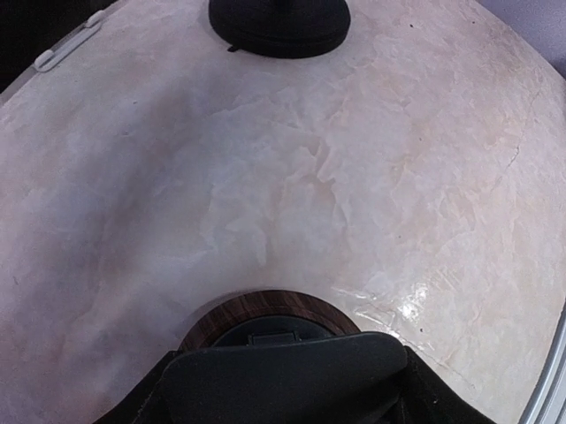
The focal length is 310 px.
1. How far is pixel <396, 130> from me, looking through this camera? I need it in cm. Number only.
19.0
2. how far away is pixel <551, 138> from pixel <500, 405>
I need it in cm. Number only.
25.0
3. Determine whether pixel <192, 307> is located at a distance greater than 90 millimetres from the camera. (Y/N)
Y
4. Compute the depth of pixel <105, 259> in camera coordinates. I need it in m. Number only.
0.139
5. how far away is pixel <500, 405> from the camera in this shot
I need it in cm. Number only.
13.5
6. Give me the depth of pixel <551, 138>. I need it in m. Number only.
0.224
